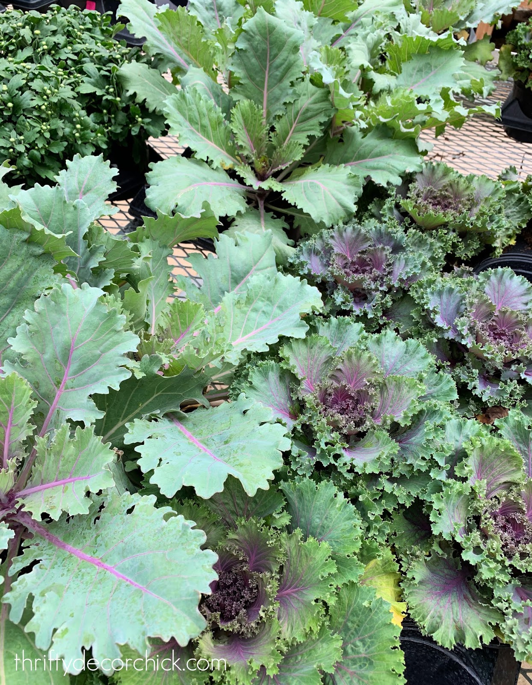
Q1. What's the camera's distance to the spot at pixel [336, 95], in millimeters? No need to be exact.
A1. 1265 mm.

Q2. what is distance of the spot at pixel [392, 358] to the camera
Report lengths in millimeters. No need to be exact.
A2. 1065 mm.

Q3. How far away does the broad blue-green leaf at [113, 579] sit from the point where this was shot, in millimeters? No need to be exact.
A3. 803 mm.

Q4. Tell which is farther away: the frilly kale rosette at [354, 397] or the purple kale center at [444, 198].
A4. The purple kale center.

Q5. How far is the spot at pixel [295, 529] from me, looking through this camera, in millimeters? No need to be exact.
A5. 927 mm.

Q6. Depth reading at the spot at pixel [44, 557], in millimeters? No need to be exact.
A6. 839 mm.

